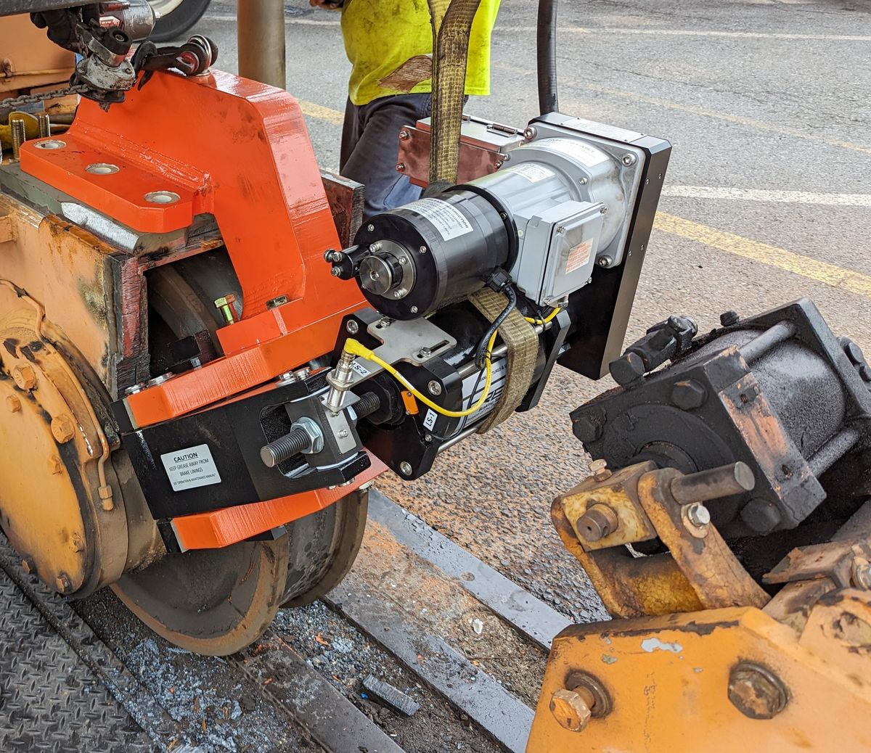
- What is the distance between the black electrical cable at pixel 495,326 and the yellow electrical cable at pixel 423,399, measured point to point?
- 13.7 centimeters
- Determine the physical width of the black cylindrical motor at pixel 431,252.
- 13.6 centimeters
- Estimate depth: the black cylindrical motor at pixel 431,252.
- 170.3 centimeters
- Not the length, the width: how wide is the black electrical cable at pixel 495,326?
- 1.1 centimeters
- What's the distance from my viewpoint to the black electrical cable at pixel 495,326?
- 179.7 centimeters
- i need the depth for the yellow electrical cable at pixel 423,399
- 177.8 centimeters
